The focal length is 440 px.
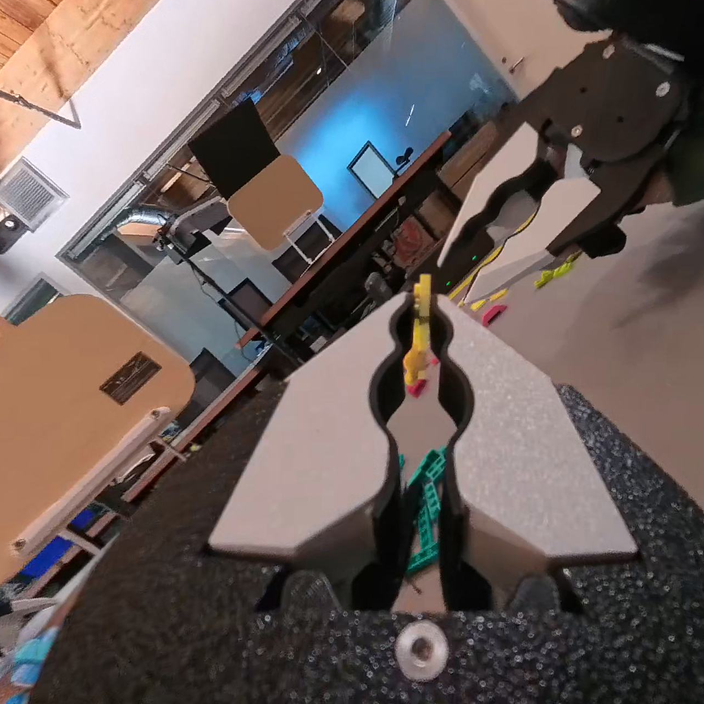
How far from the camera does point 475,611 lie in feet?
0.606

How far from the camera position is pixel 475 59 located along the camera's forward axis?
3.637m

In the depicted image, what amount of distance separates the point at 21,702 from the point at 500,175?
0.366 m

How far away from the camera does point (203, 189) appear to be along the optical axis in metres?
4.254

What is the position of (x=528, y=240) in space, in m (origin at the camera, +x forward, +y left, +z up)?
(0.242, -0.103, 0.064)

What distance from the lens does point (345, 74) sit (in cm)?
368.8

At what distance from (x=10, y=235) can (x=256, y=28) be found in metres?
2.499

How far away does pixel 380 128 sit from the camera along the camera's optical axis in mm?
3787

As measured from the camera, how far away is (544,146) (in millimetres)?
248

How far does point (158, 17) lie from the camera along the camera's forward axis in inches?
139.76

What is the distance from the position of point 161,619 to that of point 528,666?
0.045m

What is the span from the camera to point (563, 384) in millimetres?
246

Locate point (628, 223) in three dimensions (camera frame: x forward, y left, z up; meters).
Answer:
(0.326, -0.225, 0.104)

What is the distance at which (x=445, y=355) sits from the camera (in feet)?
0.337

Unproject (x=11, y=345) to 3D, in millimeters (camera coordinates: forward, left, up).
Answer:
(661, 439, 10)

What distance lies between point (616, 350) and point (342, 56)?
13.899 ft
